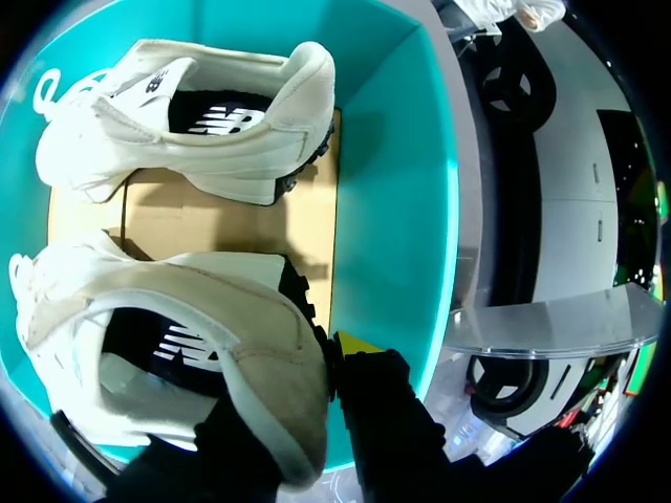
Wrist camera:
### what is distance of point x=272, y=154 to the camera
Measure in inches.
4.4 inches.

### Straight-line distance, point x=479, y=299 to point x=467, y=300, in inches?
66.5 inches.

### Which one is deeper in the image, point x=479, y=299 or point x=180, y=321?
Point x=479, y=299.

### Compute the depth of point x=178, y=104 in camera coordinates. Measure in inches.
4.5 inches.

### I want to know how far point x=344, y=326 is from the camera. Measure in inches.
7.4 inches.

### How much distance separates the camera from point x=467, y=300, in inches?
12.6 inches.

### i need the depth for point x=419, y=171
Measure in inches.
4.2 inches.

